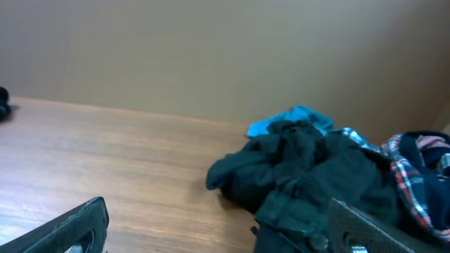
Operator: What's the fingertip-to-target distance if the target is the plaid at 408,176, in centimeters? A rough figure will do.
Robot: Roughly 26 centimetres.
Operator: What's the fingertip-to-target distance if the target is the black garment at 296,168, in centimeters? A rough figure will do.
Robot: Roughly 20 centimetres.
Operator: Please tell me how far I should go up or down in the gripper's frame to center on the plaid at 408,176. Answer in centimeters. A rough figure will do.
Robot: 8 centimetres down.
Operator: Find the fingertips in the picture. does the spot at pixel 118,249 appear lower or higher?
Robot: Lower.
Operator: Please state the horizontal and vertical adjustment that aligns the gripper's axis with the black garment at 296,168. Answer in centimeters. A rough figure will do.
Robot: 9 centimetres right, then 9 centimetres down.
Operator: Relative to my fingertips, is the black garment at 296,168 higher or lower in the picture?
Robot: Higher.
